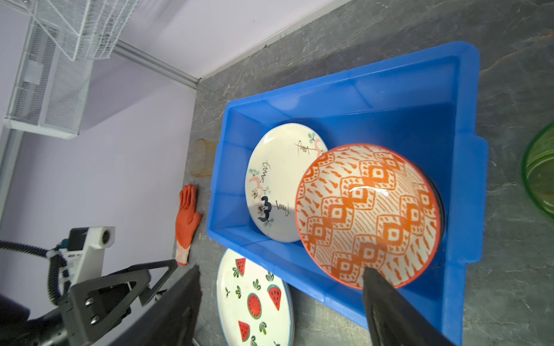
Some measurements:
**Is point x=234, y=242 nearer to the camera than point x=372, y=82, or the other way round? Use a full sentence.**
Comparing point x=372, y=82 with point x=234, y=242, the nearer to the camera is point x=372, y=82.

**As seen in the photo, which lies farther from the camera: the orange-white bowl at x=368, y=215 or point x=118, y=88? Use a full sentence.**
In terms of distance to the camera, between the orange-white bowl at x=368, y=215 and point x=118, y=88 the larger belongs to point x=118, y=88.

**how far is the orange-white bowl at x=368, y=215 from point x=83, y=247 in real life
In cm, please. Use a full sentence.**
The distance separating point x=83, y=247 and the orange-white bowl at x=368, y=215 is roughly 39.8 cm.

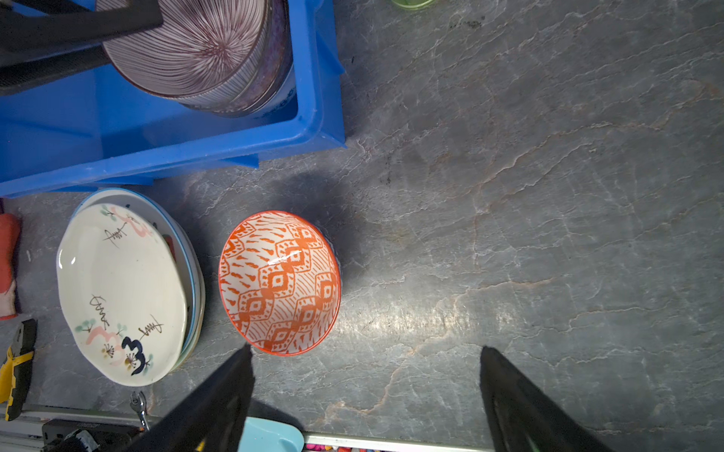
**how far is point x=286, y=429 from the orange-white bowl at x=279, y=283 in real life
In cm, please. Use a full sentence.**
The distance separating the orange-white bowl at x=279, y=283 and point x=286, y=429 is roughly 15.7 cm.

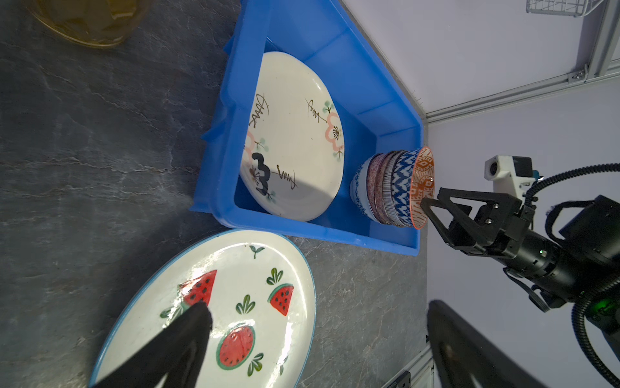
**how far is point x=456, y=296 from the cream floral plate at x=294, y=144 in real life
In cm, please. Use a full sentence.**
The distance separating the cream floral plate at x=294, y=144 and point x=456, y=296 is roughly 68.3 cm.

